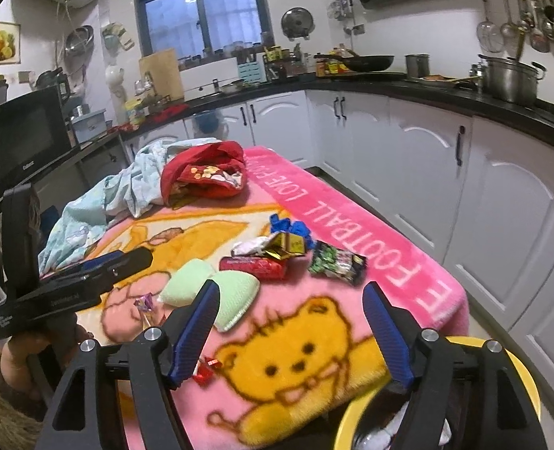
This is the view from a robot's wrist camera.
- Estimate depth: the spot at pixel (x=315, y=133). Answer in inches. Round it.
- The depth is 62 inches.
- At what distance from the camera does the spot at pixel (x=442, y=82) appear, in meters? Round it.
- It's about 0.59 meters away.
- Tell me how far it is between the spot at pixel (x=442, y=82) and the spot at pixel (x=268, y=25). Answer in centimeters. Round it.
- About 173 centimeters apart.
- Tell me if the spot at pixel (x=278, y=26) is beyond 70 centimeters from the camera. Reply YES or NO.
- YES
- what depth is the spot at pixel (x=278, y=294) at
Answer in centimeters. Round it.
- 30 centimeters, roughly.
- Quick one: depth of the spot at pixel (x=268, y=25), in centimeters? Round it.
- Maybe 160 centimeters.
